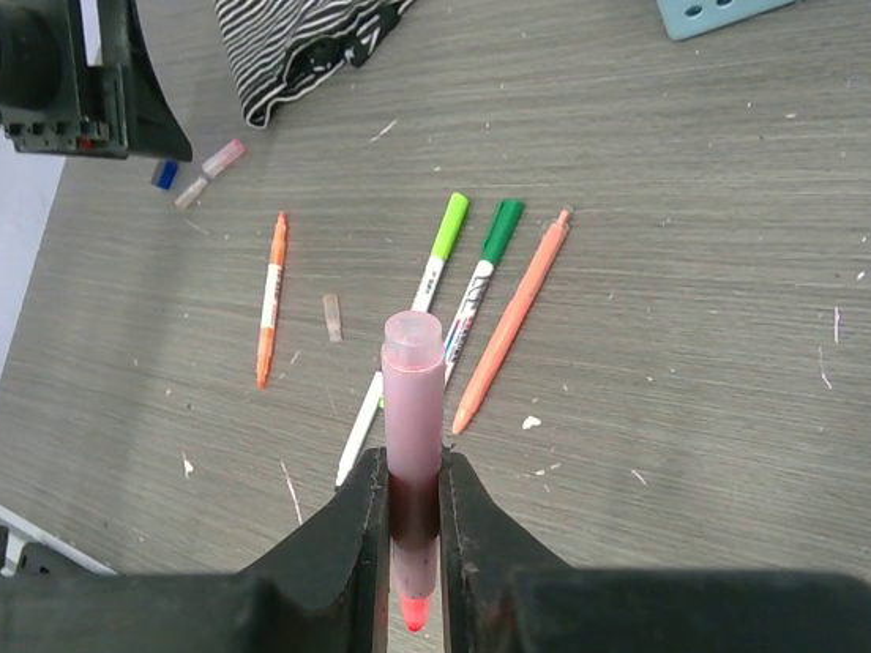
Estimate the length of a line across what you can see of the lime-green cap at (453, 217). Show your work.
True size ≈ 4.2 cm
Opposite edges: (438, 258), (462, 194)
Size in pixels = √((462 - 438)² + (258 - 194)²) = 68 px
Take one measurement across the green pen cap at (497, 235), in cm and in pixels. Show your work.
True size ≈ 4.0 cm
Opposite edges: (486, 261), (514, 199)
Size in pixels = √((514 - 486)² + (261 - 199)²) = 68 px
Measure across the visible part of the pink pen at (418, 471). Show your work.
True size ≈ 1.0 cm
Opposite edges: (388, 471), (439, 471)
Size in pixels = 439 - 388 = 51 px
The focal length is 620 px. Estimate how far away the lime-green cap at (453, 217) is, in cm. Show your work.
Depth = focal length · true size / size in pixels = 620 · 4.2 / 68 = 38.3 cm
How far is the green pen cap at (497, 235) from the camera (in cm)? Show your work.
Depth = focal length · true size / size in pixels = 620 · 4.0 / 68 = 36.5 cm
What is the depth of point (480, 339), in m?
0.37
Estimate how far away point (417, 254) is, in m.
0.41
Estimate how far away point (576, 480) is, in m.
0.33
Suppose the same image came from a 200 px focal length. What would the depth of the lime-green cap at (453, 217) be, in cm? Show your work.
Depth = focal length · true size / size in pixels = 200 · 4.2 / 68 = 12.4 cm
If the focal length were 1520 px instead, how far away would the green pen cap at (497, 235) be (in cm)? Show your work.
Depth = focal length · true size / size in pixels = 1520 · 4.0 / 68 = 89.4 cm
